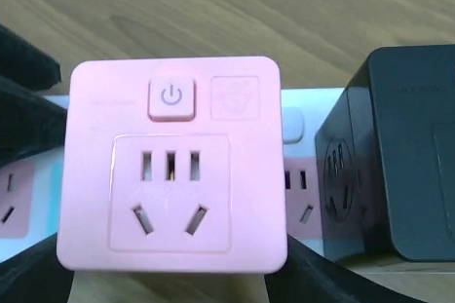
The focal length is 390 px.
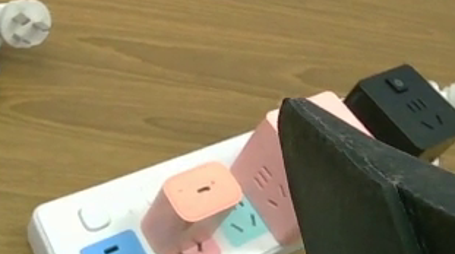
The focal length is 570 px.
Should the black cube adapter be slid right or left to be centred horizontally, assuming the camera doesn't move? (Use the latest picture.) Left
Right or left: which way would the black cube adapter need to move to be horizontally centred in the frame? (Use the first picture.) Left
